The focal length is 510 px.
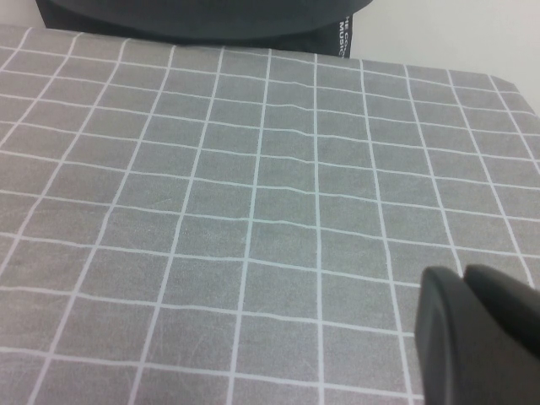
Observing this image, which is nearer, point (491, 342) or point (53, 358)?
point (491, 342)

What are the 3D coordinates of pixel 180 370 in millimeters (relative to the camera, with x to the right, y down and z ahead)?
(-47, 94, 296)

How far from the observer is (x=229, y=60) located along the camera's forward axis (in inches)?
22.89

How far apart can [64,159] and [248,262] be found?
182 millimetres

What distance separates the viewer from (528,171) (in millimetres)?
499

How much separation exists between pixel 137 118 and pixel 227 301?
0.22 meters

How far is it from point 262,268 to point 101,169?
0.16 m

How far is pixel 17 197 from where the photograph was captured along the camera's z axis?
0.38 metres

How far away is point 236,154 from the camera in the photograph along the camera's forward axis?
1.496 ft

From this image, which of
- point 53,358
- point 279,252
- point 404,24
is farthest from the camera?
point 404,24

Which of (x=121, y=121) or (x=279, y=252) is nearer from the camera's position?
(x=279, y=252)

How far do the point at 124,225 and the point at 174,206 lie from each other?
4.2 cm

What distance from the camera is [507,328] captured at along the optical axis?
9.0 cm

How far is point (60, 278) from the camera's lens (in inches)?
13.11

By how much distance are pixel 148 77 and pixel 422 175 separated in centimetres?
29.3

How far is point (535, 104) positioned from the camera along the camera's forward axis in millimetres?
725

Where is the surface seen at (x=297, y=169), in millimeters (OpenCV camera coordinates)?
(31, -35, 453)

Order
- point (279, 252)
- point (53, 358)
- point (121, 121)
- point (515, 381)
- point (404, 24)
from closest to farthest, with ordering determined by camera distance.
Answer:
point (515, 381), point (53, 358), point (279, 252), point (121, 121), point (404, 24)

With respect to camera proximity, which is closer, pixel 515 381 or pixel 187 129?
pixel 515 381

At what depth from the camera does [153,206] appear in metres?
0.39

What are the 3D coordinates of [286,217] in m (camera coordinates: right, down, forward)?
(0.019, 0.007, 0.404)

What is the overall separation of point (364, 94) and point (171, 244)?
31.1cm

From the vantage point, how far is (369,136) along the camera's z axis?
0.51m
